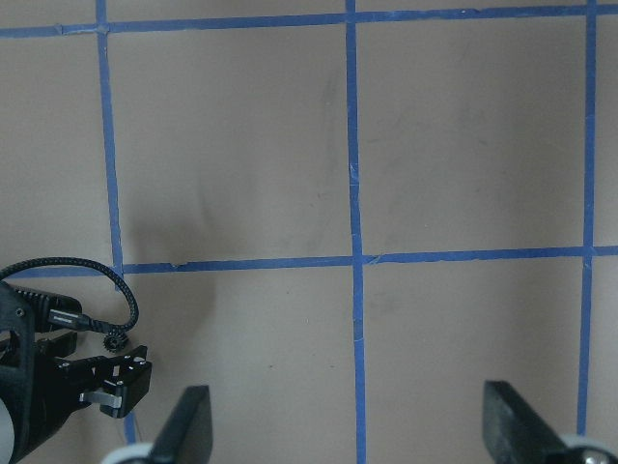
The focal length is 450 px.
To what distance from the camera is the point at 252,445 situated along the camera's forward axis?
0.483 meters

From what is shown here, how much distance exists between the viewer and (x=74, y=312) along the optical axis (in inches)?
14.17

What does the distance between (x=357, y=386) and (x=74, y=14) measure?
1.545 ft

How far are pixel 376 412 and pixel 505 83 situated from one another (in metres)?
0.363

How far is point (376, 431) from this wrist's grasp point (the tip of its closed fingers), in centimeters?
36.2

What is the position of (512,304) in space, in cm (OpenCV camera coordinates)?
(21.0, 7.6, 46.8)

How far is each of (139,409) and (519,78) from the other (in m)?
0.518

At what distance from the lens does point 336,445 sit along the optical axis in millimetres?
483

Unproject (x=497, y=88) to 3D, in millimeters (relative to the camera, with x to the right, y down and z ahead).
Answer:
(185, -142, 445)

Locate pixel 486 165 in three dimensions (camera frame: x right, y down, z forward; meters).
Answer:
(0.177, -0.067, 0.453)

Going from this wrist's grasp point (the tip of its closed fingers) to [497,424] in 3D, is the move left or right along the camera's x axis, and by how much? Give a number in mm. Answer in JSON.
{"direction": "right", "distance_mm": 44}

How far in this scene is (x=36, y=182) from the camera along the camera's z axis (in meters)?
0.453

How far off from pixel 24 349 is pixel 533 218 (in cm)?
46.1

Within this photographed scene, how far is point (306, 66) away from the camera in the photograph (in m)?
0.442

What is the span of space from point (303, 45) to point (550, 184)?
0.933 ft

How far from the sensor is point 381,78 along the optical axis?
1.456 ft

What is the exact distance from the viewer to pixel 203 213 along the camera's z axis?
457 mm

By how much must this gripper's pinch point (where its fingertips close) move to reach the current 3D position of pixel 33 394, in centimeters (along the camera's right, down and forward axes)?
(-20.1, 5.4, 14.5)

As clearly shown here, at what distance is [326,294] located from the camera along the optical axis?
1.529 feet

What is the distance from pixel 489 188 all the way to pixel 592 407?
26.4 cm

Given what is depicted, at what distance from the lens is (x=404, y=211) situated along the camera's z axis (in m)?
0.458

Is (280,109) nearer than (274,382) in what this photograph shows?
Yes

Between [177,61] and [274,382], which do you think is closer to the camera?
[177,61]

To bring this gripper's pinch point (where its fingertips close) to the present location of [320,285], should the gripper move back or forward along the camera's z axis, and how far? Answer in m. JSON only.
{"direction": "forward", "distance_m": 0.305}
